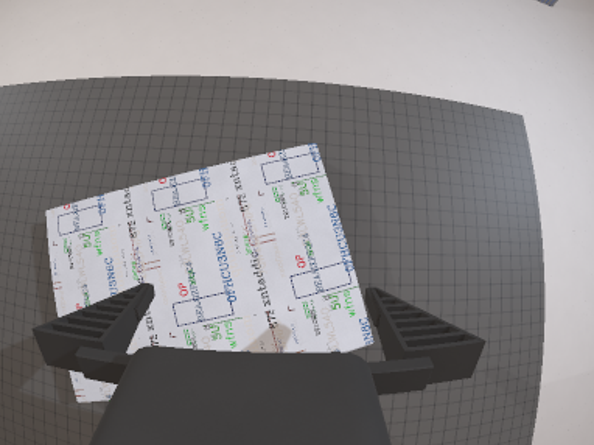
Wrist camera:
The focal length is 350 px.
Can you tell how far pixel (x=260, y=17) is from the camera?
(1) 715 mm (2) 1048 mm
(2)
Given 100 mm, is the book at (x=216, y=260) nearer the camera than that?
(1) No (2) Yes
(1)
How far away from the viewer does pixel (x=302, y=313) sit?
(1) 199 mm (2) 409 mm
(1)
